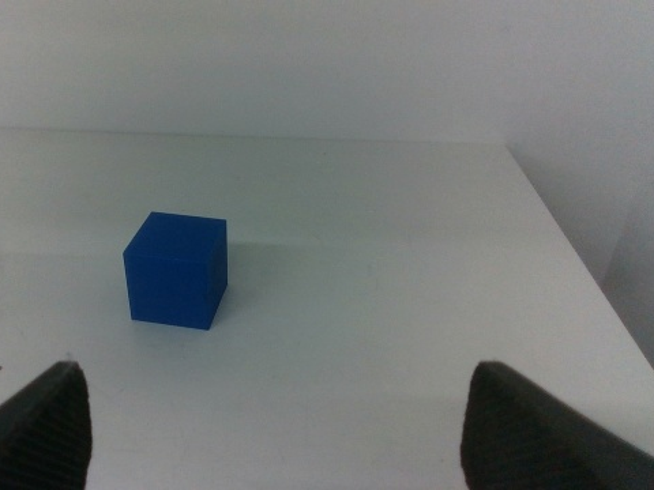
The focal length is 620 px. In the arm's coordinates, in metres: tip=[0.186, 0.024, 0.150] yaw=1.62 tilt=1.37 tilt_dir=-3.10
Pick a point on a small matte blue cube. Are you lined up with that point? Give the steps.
Small matte blue cube: at (173, 270)
Going straight down, the gripper lands: below the image
Offset right in the image ≈ -0.047 m
Offset up in the image ≈ 0.212 m
Image right, in the arm's axes = (cos(yaw), sin(yaw)) = (cos(1.62), sin(1.62)) = (-0.049, 0.999)
Image up, in the arm's axes = (-sin(yaw), cos(yaw)) = (-0.999, -0.049)
Move = offset right × image right + offset up × image up = -0.047 × (-0.049, 0.999) + 0.212 × (-0.999, -0.049) = (-0.209, -0.057) m
New position = tip + move = (0.186, 0.024) + (-0.209, -0.057) = (-0.023, -0.033) m
Length of the move = √((-0.209)² + (-0.057)²) = 0.217 m
Lined up (within 0.02 m)? 0.217 ≥ 0.02, so no
